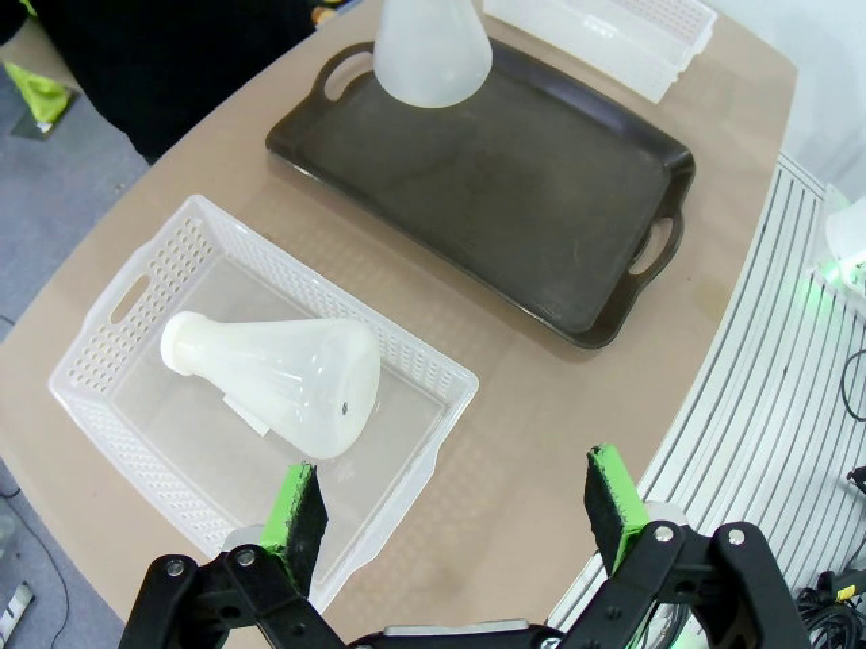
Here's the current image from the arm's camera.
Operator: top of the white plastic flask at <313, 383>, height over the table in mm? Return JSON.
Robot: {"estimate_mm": 89}
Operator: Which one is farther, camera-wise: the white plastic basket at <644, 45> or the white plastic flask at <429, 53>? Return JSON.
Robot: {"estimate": "white plastic basket"}
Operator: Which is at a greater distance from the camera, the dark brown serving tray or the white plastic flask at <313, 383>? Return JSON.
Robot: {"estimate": "dark brown serving tray"}
